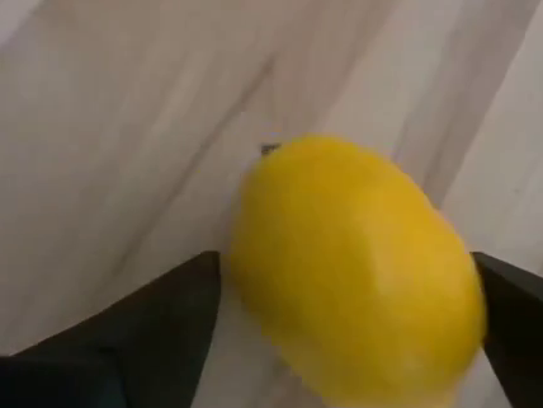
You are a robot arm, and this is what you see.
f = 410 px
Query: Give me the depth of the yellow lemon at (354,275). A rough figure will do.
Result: About 77 millimeters.
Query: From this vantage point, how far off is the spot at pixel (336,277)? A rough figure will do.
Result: About 78 millimeters.
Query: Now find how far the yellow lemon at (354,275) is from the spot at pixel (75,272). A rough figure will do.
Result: About 77 millimeters.
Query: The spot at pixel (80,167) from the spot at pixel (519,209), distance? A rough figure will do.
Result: About 136 millimeters.
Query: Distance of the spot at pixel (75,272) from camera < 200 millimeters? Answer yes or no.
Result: Yes.
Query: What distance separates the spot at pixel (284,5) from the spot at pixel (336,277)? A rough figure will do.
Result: About 99 millimeters.
